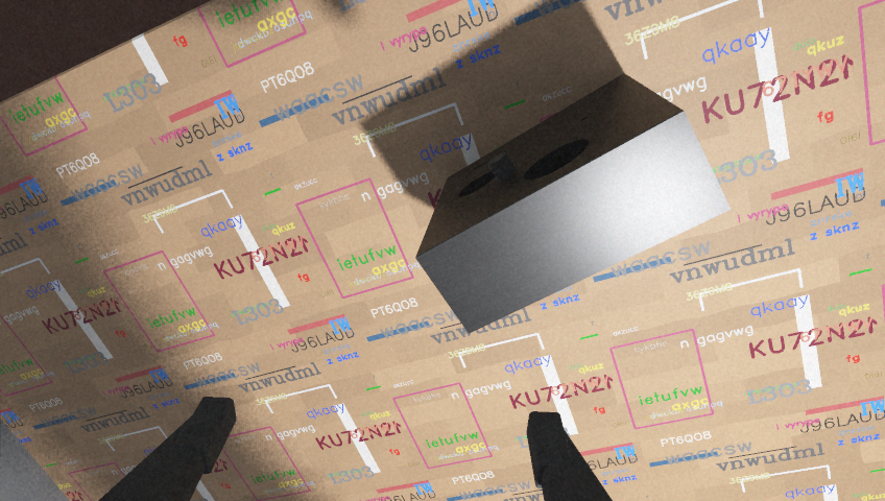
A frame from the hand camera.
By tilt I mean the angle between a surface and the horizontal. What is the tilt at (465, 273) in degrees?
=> 0
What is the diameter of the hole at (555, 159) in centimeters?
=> 3.8
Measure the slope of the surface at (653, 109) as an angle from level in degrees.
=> 90
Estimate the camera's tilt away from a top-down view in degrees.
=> 25
